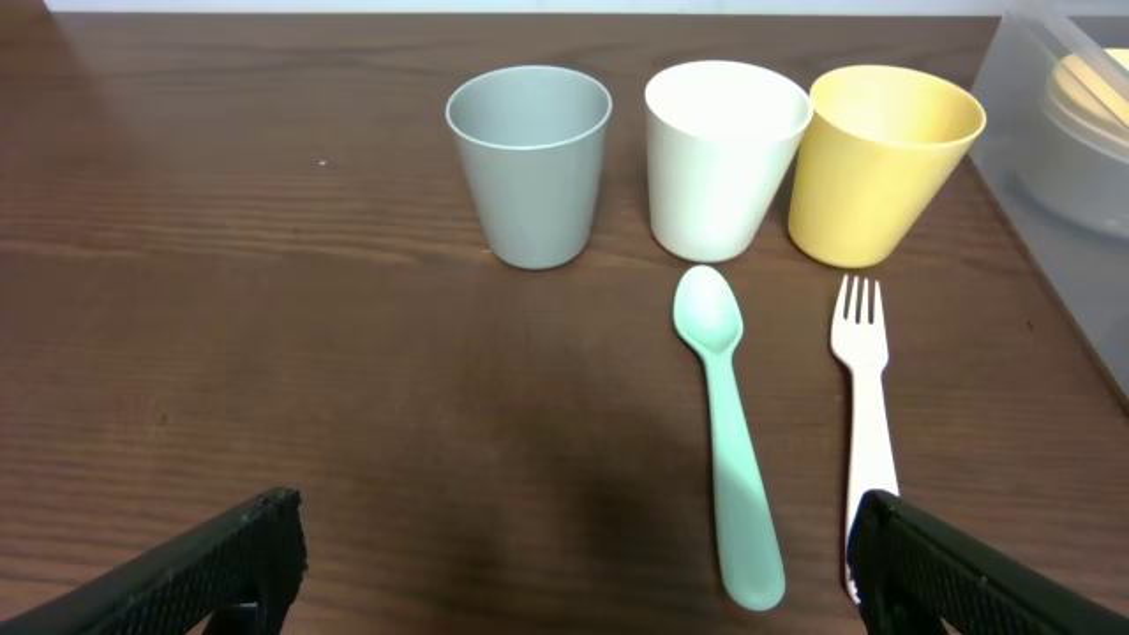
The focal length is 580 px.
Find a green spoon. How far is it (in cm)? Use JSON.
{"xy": [708, 314], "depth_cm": 28.0}
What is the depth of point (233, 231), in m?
0.34
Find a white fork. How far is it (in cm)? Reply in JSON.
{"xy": [856, 332], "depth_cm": 27.7}
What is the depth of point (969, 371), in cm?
26.5
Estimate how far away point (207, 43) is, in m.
0.52
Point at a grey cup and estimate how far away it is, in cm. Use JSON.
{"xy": [526, 112], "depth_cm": 30.1}
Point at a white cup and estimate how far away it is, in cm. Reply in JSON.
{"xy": [727, 106], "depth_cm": 30.4}
